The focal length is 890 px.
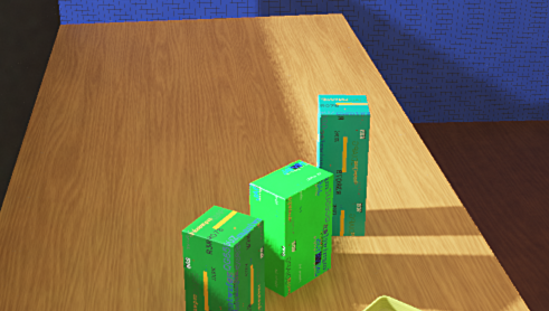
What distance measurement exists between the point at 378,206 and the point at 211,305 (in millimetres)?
505

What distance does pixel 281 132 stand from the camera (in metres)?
1.72

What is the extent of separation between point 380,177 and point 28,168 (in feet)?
2.04

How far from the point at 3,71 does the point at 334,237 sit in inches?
25.16

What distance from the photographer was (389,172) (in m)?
1.56

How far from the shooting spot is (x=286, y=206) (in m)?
1.17

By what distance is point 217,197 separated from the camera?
1.48 meters

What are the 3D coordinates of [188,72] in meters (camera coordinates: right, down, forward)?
(-0.194, -0.188, 2.007)

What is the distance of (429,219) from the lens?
1419mm

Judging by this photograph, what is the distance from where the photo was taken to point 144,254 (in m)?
1.33

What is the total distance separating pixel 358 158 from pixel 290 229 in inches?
7.34

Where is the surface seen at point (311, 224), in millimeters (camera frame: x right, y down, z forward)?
(50, 94, 1223)

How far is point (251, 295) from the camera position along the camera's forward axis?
103.5 centimetres

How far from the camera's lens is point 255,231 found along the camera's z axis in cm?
100.8

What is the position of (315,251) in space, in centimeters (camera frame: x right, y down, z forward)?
(5.8, 13.4, 125.1)

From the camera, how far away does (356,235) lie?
137.2cm
